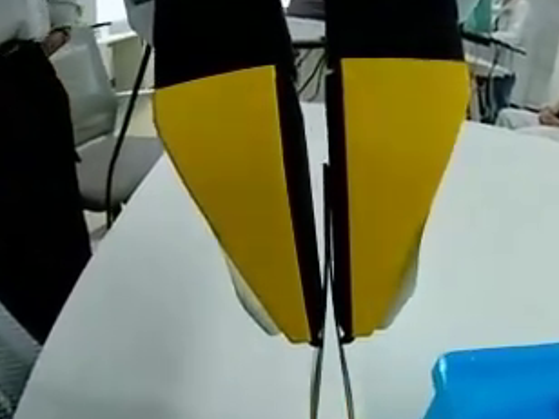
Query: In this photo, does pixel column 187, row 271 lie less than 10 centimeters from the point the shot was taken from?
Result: no
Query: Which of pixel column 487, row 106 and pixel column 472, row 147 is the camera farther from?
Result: I think pixel column 487, row 106.
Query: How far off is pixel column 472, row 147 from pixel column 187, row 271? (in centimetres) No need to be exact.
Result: ~47 centimeters
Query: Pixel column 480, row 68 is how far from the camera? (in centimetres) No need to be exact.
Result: Its depth is about 187 centimeters.
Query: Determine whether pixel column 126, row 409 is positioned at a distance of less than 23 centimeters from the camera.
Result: yes
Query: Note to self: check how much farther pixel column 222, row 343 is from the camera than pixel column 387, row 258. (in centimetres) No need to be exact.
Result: Pixel column 222, row 343 is farther by 16 centimeters.
